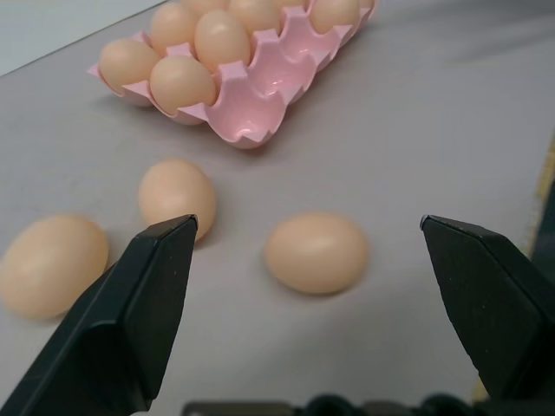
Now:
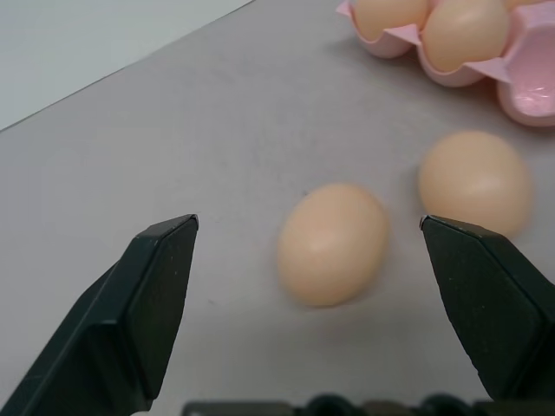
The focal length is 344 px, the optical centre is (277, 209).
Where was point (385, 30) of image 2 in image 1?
[123, 86]
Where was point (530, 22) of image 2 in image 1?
[224, 76]
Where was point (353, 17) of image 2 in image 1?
[102, 77]
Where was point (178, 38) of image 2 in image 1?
out of view
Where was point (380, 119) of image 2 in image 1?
[133, 157]
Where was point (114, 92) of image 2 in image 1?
out of view
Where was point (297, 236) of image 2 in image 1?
[11, 263]
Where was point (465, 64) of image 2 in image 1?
[178, 109]
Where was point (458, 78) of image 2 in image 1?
[183, 119]
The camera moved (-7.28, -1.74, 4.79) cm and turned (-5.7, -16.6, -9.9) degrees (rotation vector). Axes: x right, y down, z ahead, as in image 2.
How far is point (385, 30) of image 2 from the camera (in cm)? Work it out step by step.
Same point in image 1: (123, 86)
Lens distortion: small
With the camera's turn undone = (123, 86) rotated by (5.7, 16.6, 9.9) degrees = (252, 41)
Shift in x = 252 - 385 = -133 px
Pixels from centre = 252 - 277 = -25 px
Depth = (focal length * move right - pixels from centre * move ahead) / shift = (344 * (-7.28) - (-25) * 4.79) / (-133) = (-2504.32 - (-119.75)) / (-133) = -2384.57 / (-133) = 17.9 cm
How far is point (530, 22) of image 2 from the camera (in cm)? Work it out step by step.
Same point in image 1: (224, 76)
Lens distortion: small
With the camera's turn undone = (224, 76) rotated by (5.7, 16.6, 9.9) degrees = (352, 35)
Shift in x = 352 - 530 = -178 px
Pixels from centre = 352 - 277 = 75 px
Depth = (focal length * move right - pixels from centre * move ahead) / shift = (344 * (-7.28) - 75 * 4.79) / (-178) = (-2504.32 - 359.25) / (-178) = -2863.57 / (-178) = 16.1 cm
